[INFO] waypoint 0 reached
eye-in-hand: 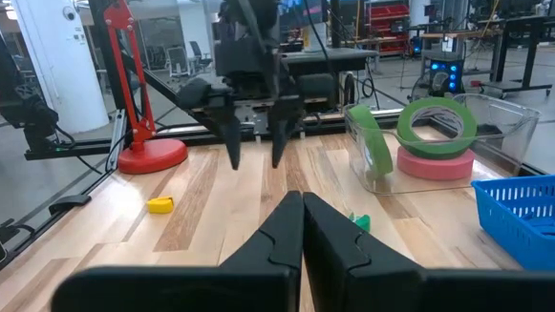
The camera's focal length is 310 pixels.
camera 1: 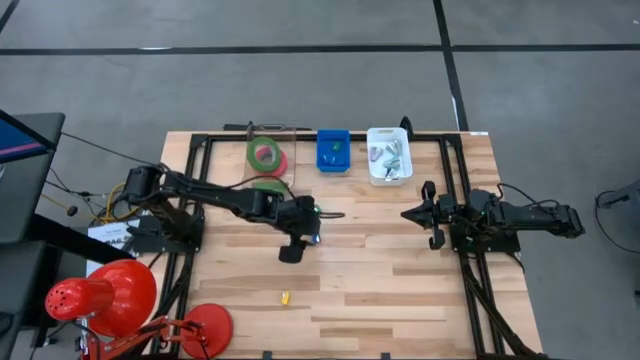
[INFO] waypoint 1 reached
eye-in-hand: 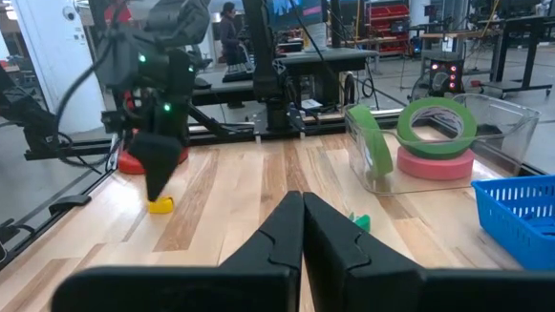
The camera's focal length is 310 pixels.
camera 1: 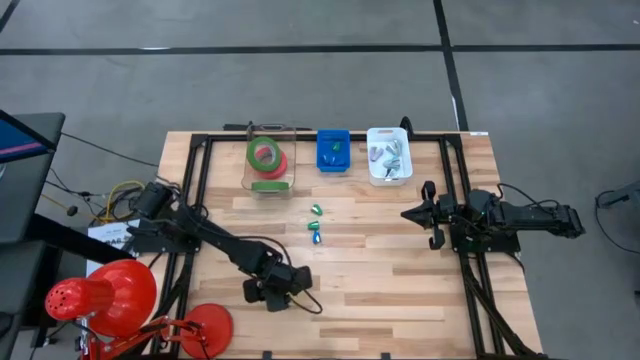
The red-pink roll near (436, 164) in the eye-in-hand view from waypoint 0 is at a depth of 1.6 feet.
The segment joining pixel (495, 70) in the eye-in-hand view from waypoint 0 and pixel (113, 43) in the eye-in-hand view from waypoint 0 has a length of 15.7 feet.
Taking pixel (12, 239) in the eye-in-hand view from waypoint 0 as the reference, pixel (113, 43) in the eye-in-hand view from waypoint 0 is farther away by 0.5 feet.
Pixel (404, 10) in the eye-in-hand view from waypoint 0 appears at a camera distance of 13.8 feet.
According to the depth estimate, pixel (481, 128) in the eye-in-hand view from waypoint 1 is 1.7 feet from the camera.
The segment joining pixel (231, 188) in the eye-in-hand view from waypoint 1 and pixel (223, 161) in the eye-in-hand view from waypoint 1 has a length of 0.4 feet.
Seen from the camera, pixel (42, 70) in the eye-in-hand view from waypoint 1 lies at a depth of 9.9 feet.
